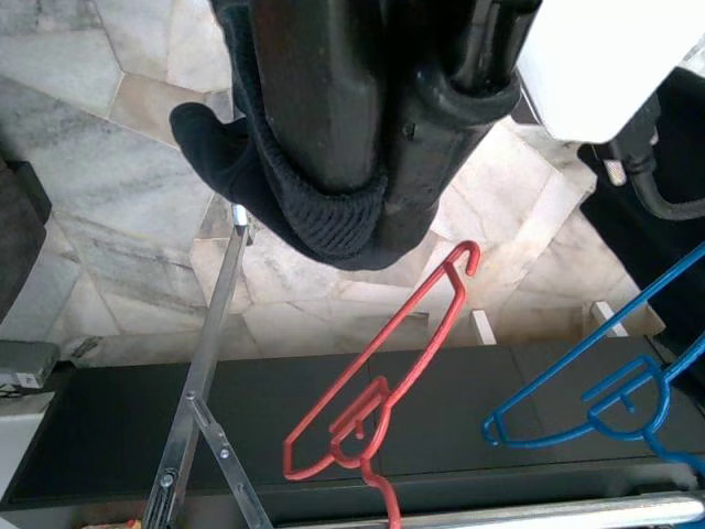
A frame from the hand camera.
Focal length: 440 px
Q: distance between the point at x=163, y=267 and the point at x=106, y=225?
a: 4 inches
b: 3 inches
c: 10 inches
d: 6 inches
d: 6 inches
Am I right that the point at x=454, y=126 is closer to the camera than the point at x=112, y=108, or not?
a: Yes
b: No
a: Yes
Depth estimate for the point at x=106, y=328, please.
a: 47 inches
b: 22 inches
a: 47 inches
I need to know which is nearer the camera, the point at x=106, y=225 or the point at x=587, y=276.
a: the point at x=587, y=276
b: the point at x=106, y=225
b: the point at x=106, y=225
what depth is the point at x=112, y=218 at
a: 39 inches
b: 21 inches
a: 39 inches
